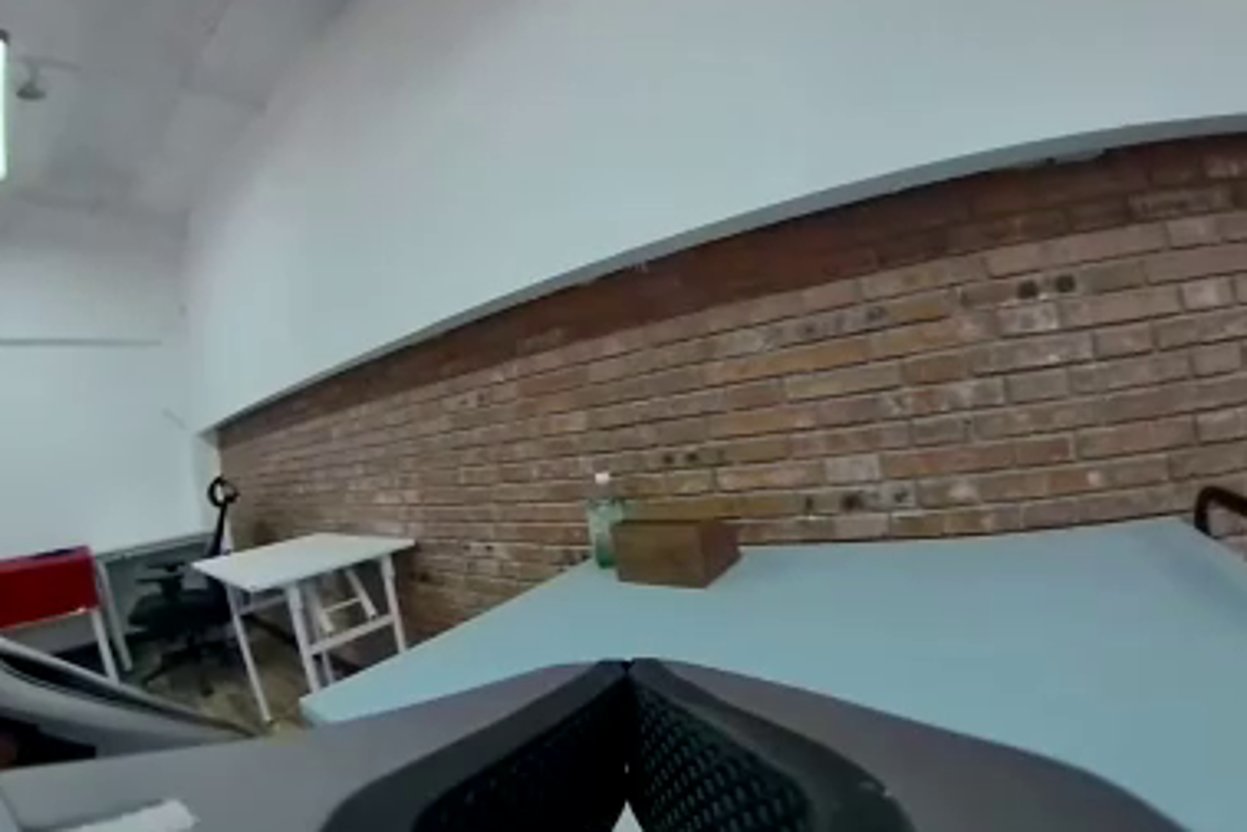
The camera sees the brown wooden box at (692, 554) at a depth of 32.8 in.
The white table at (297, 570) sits 54.1 in from the camera.
